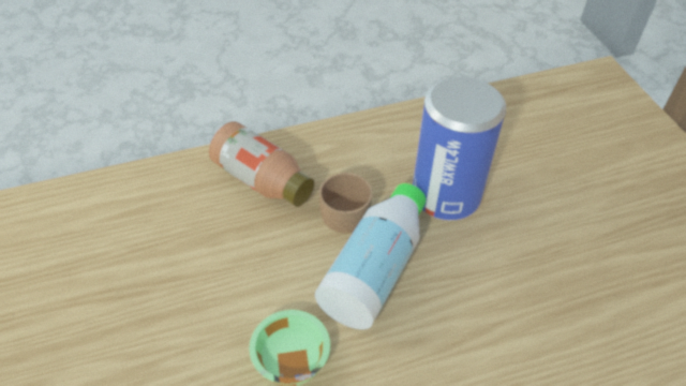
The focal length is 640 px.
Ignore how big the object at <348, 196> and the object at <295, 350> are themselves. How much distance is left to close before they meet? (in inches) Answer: 3.7
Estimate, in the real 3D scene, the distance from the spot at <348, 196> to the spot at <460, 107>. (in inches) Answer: 5.8
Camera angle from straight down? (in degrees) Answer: 40
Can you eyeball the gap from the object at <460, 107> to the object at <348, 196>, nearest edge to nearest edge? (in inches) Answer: 1.7
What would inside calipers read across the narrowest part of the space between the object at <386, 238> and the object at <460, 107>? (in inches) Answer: 0.2
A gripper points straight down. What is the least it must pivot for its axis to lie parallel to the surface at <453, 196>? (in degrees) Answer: 0
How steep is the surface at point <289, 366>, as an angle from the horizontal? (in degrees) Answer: 0
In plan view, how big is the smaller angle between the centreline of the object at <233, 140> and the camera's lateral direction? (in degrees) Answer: 39
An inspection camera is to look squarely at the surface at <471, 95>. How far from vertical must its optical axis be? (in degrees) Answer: 0
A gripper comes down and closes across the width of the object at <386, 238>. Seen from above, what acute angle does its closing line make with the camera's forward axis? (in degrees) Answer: 62
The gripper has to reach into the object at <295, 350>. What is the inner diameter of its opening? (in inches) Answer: 2.1
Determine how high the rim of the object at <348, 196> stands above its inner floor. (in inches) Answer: 1.2
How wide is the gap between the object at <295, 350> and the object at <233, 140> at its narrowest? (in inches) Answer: 4.2
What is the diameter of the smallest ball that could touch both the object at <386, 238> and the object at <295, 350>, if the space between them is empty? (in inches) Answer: 0.5
